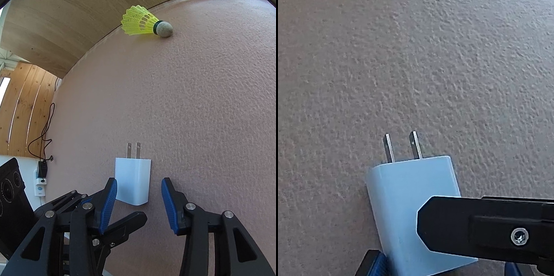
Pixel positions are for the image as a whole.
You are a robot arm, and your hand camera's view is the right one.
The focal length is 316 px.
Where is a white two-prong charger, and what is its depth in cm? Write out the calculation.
Pixel: (412, 216)
Endpoints: (373, 215), (460, 191)
Size in pixels = √((460 − 373)² + (215 − 191)²) = 90 px
Real size ≈ 3.8 cm
Distance = focal length × real size / size in pixels = 316 × 3.8 / 90 = 13.3 cm
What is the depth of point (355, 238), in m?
0.13
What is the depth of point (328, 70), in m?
0.15
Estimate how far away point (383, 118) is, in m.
0.15
